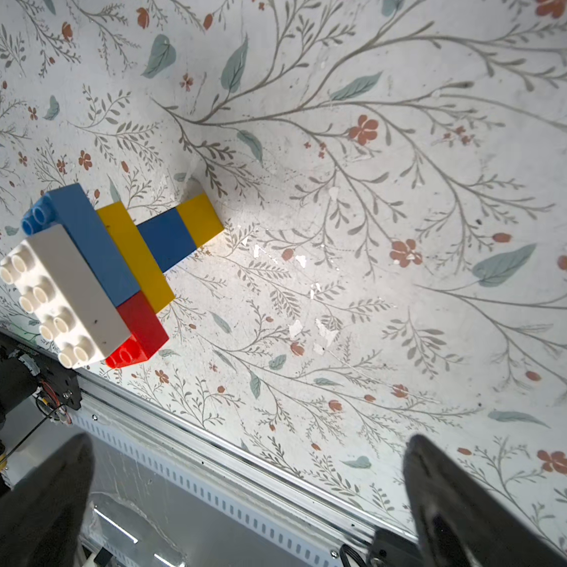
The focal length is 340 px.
Query: If this image were split down the middle into two tiles, which tile would hold the blue building block seen at 164,231, left or right?
Result: Left.
Query: Is it true that the blue building block seen at 164,231 is anywhere but the right half of the image?
Result: Yes.
